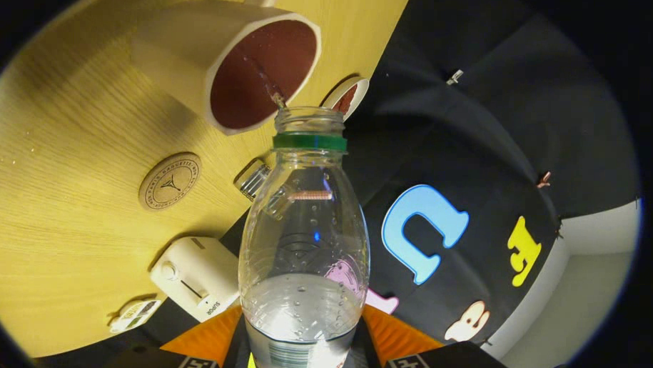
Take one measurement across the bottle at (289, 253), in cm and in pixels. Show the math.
Real span: about 5.7 cm
Edges: (241, 245), (369, 267)
Span in the image = sqrt((369 - 241)^2 + (267 - 245)^2) = 130 px
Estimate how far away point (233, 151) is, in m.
0.36
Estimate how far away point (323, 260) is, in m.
0.09
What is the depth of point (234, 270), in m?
0.40
